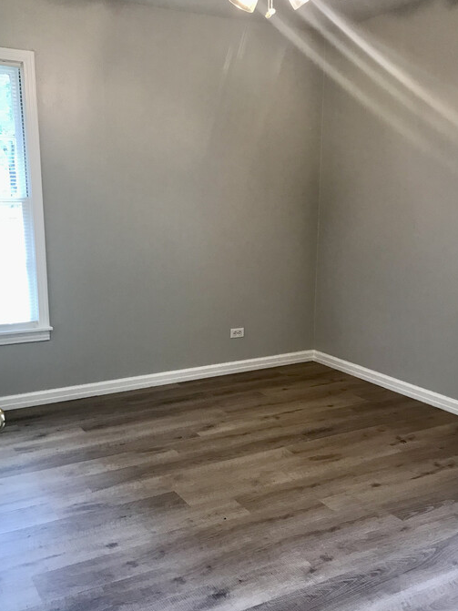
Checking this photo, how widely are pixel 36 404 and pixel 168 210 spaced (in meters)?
1.69

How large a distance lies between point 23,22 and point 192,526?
3.21 meters

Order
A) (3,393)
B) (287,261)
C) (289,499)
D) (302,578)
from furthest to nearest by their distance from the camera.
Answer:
(287,261)
(3,393)
(289,499)
(302,578)

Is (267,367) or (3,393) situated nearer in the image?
(3,393)

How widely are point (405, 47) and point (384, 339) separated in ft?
6.79

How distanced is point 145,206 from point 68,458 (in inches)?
75.9

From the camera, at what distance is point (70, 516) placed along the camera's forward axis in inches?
106

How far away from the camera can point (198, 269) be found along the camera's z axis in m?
4.67

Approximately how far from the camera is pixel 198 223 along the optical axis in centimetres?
461

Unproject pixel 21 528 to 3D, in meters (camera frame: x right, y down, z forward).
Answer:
(-0.92, 0.99, 2.62)

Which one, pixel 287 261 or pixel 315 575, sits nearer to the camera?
pixel 315 575

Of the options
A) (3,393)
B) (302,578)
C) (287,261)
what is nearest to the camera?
(302,578)

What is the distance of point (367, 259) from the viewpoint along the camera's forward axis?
15.4ft

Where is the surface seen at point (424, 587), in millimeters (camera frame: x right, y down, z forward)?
(725, 1045, 2149)

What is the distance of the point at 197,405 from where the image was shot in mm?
4141

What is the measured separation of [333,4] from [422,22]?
61cm

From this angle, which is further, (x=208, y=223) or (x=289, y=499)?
(x=208, y=223)

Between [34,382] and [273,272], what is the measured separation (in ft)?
6.85

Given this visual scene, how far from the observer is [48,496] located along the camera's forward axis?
9.46 ft

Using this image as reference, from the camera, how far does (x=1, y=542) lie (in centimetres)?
251

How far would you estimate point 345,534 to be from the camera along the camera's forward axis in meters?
2.51

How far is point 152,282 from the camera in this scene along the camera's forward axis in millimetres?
4503

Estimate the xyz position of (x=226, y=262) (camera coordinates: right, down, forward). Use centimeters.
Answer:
(-2, -34, 477)
